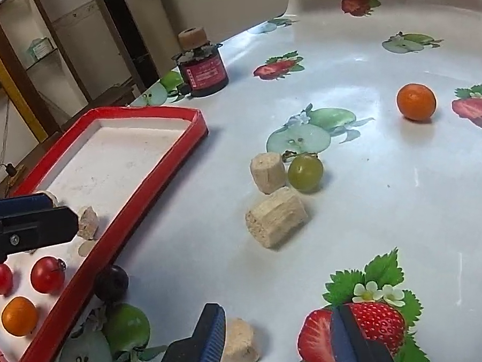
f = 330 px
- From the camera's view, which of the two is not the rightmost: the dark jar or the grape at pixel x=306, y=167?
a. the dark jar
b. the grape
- a.
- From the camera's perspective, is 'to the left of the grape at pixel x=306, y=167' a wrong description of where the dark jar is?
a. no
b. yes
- a.
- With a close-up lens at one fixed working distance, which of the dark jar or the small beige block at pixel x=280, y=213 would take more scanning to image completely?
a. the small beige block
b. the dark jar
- b.
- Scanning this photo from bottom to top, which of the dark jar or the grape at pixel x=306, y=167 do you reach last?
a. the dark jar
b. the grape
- a.
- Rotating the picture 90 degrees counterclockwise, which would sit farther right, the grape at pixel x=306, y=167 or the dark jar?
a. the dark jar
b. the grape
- b.
